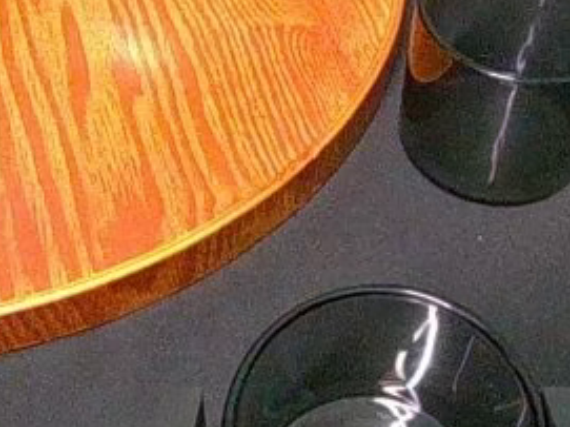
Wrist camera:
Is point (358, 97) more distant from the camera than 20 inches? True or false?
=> false
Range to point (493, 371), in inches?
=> 7.3 inches.
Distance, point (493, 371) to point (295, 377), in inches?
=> roughly 1.8 inches
